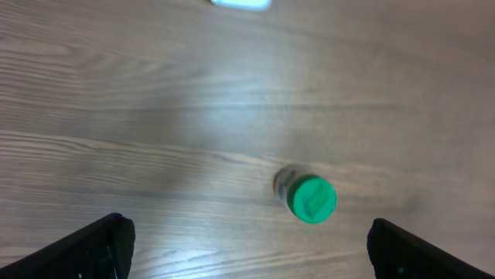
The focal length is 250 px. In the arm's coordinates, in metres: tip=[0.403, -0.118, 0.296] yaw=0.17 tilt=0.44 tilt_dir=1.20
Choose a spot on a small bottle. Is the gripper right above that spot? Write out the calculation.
Small bottle: pixel (305, 192)
Where the gripper would land: (201, 146)
Error right in the image ≈ 0.132 m
Error up in the image ≈ -0.056 m
Image right, in the arm's axes = (cos(yaw), sin(yaw)) = (cos(0.17), sin(0.17)) = (0.986, 0.169)
Image up, in the arm's axes = (-sin(yaw), cos(yaw)) = (-0.169, 0.986)
Move = error right × image right + error up × image up = 0.132 × (0.986, 0.169) + (-0.056) × (-0.169, 0.986) = (0.140, -0.033) m
Target = tip + move = (0.403, -0.118) + (0.140, -0.033) = (0.543, -0.151) m
Distance to move = √(0.140² + (-0.033)²) = 0.144 m
Lined up (within 0.02 m)? 0.144 ≥ 0.02, so no
